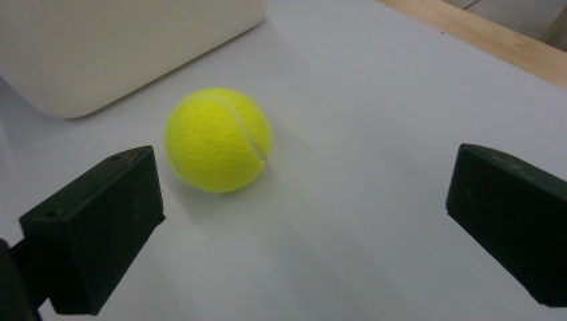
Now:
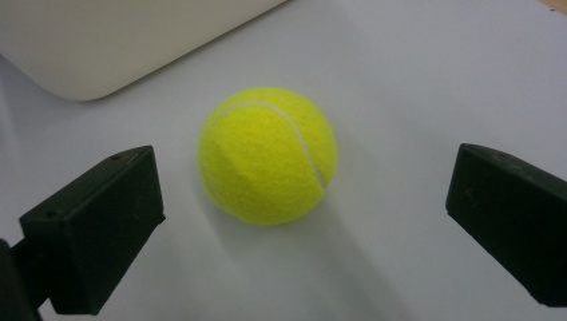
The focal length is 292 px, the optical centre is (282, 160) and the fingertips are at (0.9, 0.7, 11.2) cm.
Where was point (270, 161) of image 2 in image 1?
[215, 133]
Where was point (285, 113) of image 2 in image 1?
[226, 101]
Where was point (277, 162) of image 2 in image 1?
[220, 134]
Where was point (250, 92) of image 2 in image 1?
[202, 91]
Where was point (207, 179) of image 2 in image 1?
[171, 155]
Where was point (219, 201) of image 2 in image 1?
[182, 171]
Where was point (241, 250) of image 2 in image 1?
[204, 221]
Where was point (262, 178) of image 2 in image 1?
[210, 146]
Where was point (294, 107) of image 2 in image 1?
[233, 98]
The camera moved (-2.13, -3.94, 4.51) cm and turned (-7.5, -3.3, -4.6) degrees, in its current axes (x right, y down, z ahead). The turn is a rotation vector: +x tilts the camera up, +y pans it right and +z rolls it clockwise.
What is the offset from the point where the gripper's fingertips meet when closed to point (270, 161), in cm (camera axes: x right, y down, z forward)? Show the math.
In image 1: (215, 133)
Lens distortion: small
Corrected for the turn = (215, 133) rotated by (7.5, 3.3, 4.6) degrees = (235, 90)
Shift in y = 90 − 161 = -71 px
Pixels from centre = 90 − 160 = -70 px
Depth = (focal length × move down − pixels from centre × move ahead) ÷ shift = (292 × (-3.94) − (-70) × 4.51) ÷ (-71) = (-1150.48 − (-315.7)) ÷ (-71) = -834.78 ÷ (-71) = 11.8 cm
Right of the camera = (x − centre x) × depth ÷ focal length = (270 − 282) × 11.8 ÷ 292 = -0.5 cm
Down from the camera = (y − centre y) × depth ÷ focal length = (161 − 160) × 11.8 ÷ 292 = 0.0 cm
Offset = (right, down, depth) − fingertips = (-0.5, 0.0, 11.8) − (0.9, 0.7, 11.2) = (-1.4, -0.7, 0.6) cm
Would the fingertips close on that exact spot? maybe
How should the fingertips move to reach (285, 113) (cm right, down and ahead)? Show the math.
In image 1: (226, 101)
Lens distortion: small
Corrected for the turn = (226, 101) rotated by (7.5, 3.3, 4.6) degrees = (248, 57)
Shift in y = 57 − 113 = -56 px
Pixels from centre = 57 − 160 = -103 px
Depth = (focal length × move down − pixels from centre × move ahead) ÷ shift = (292 × (-3.94) − (-103) × 4.51) ÷ (-56) = (-1150.48 − (-464.53)) ÷ (-56) = -685.95 ÷ (-56) = 12.2 cm
Right of the camera = (x − centre x) × depth ÷ focal length = (285 − 282) × 12.2 ÷ 292 = 0.1 cm
Down from the camera = (y − centre y) × depth ÷ focal length = (113 − 160) × 12.2 ÷ 292 = -2.0 cm
Offset = (right, down, depth) − fingertips = (0.1, -2.0, 12.2) − (0.9, 0.7, 11.2) = (-0.8, -2.7, 1.0) cm
Would the fingertips close on that exact spot? no
